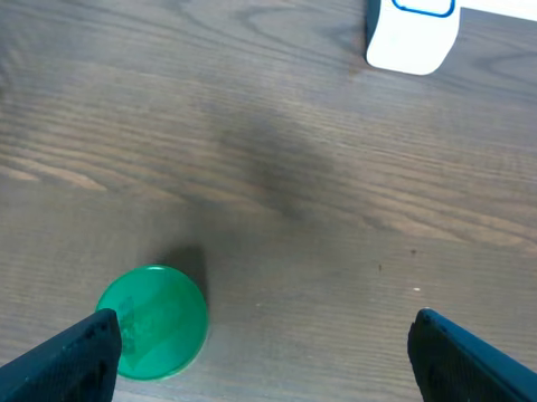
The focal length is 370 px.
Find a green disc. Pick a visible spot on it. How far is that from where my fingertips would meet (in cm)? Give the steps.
Where the fingertips would meet: at (258, 329), depth ≈ 9.5 cm
Green disc: at (153, 296), depth ≈ 21.3 cm
Forward = object depth - fingertip depth = 21.3 - 9.5 = 11.8 cm
Right of the fingertips ≈ -6.3 cm
Down from the fingertips ≈ 2.2 cm
Straight-line distance = √(forward² + right² + down²) = √(11.8² + (-6.3)² + 2.2²) = 13.6 cm
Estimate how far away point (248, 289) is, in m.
0.306
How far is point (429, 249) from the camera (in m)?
0.343
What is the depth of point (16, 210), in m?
0.305
